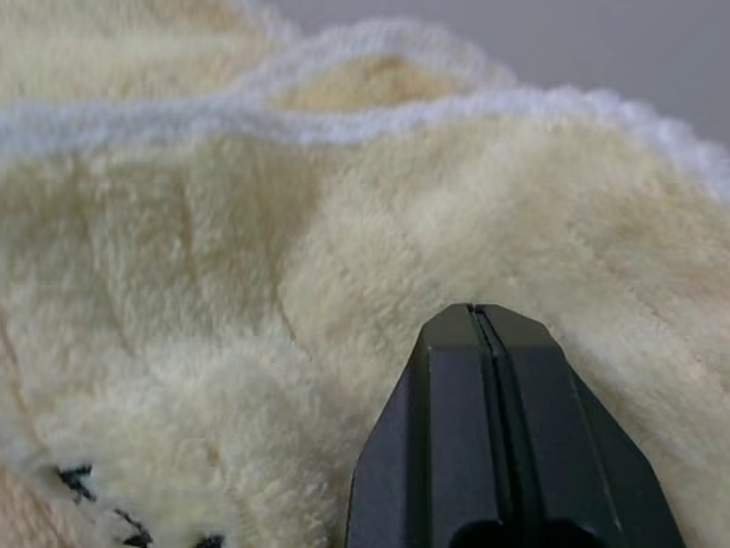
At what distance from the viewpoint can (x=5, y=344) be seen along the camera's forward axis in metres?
0.082

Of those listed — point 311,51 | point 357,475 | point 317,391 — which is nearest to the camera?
point 357,475

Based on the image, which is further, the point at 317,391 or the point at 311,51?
the point at 311,51

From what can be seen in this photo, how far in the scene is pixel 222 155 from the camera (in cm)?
9.8

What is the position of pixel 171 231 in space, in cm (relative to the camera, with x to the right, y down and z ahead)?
(-2.7, -0.6, 9.0)

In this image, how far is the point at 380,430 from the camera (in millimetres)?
69

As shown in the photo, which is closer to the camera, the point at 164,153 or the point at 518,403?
the point at 518,403

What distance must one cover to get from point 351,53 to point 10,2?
7.4cm

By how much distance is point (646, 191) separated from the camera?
3.76 inches

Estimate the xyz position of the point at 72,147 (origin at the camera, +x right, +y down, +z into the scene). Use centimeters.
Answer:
(-4.1, -1.8, 9.0)

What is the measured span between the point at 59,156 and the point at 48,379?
30mm

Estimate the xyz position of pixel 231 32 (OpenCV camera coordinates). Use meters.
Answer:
(-0.027, -0.050, 0.130)

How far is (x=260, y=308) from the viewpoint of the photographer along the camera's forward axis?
0.310 feet

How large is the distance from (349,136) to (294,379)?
1.71 inches

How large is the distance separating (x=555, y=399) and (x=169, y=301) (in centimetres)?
5.2

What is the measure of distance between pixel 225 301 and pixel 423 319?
0.029 metres

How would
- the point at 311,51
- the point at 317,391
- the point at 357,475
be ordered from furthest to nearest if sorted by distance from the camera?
the point at 311,51 → the point at 317,391 → the point at 357,475

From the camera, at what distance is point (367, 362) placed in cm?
9.2

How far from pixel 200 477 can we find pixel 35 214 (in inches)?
1.56

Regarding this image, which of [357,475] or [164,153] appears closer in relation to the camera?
[357,475]

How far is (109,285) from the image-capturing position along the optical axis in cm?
8.5

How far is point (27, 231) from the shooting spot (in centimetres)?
8.3

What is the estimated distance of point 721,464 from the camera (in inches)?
3.17
